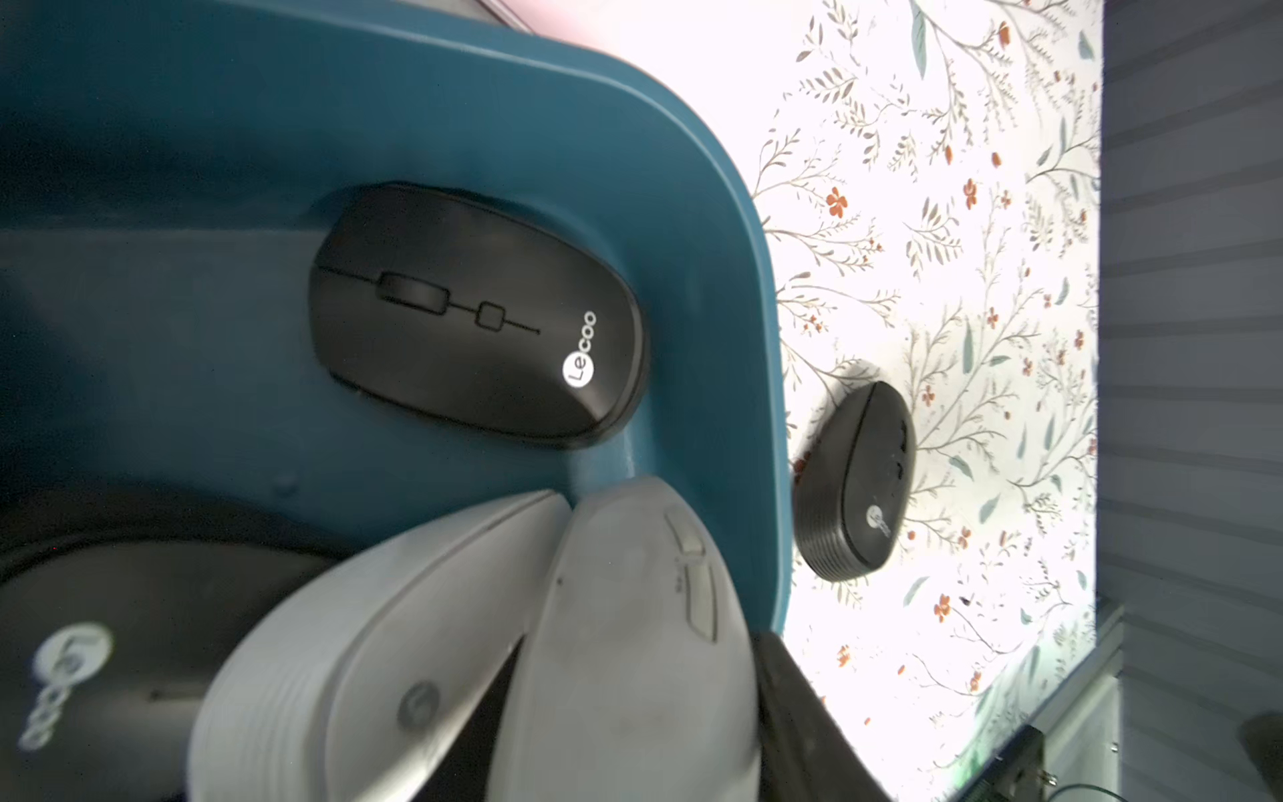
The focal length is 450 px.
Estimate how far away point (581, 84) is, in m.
0.092
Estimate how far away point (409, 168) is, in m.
0.110
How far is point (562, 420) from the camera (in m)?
0.128
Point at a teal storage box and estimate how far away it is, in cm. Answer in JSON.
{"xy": [198, 126], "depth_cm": 8.5}
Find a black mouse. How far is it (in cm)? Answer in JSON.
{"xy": [470, 319], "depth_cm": 11.4}
